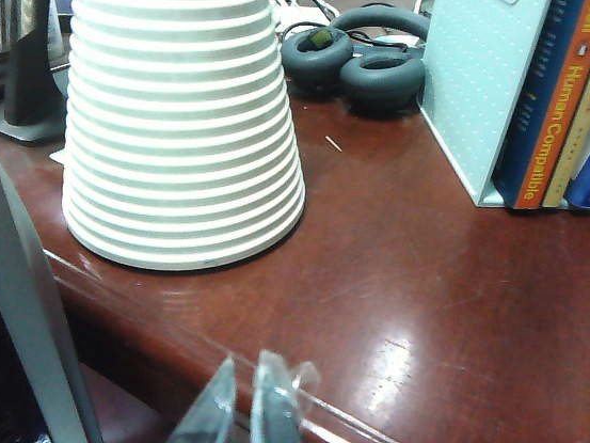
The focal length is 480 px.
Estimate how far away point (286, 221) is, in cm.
32.7
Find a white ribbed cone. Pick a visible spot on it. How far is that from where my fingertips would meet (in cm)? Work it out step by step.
Where the fingertips would meet: pixel (244, 382), depth ~ 9.5 cm
White ribbed cone: pixel (182, 103), depth ~ 26.3 cm
Ahead = object depth - fingertip depth = 26.3 - 9.5 = 16.8 cm
Right of the fingertips ~ -5.0 cm
Down from the fingertips ~ -8.4 cm
Distance = sqrt(ahead**2 + right**2 + down**2) = sqrt(16.8**2 + (-5.0)**2 + (-8.4)**2) = 19.4 cm
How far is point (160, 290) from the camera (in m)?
0.289
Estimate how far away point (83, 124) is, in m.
0.283
